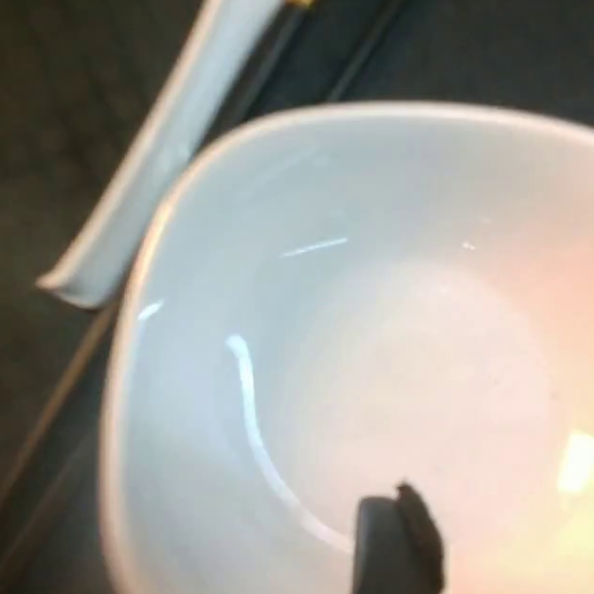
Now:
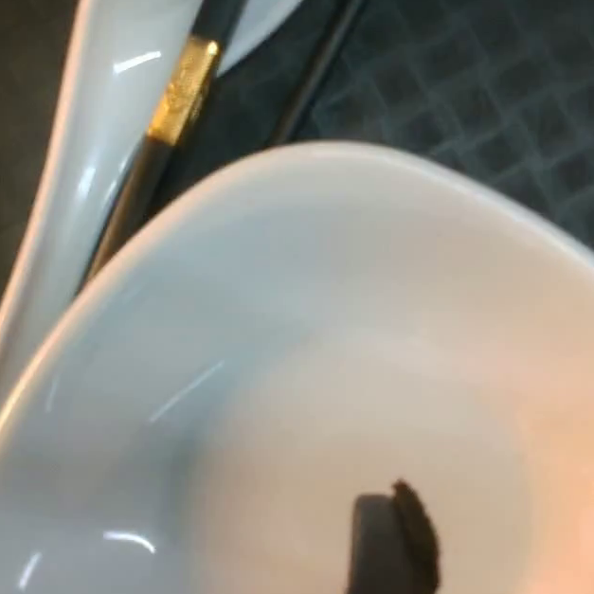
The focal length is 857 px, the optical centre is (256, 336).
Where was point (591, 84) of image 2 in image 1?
out of view
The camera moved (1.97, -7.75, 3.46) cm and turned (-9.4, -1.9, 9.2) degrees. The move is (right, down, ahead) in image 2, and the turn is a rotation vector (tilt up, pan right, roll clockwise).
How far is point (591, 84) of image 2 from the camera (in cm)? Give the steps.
Same point in image 1: out of view, so can't triangulate
Estimated depth ≈ 16.9 cm
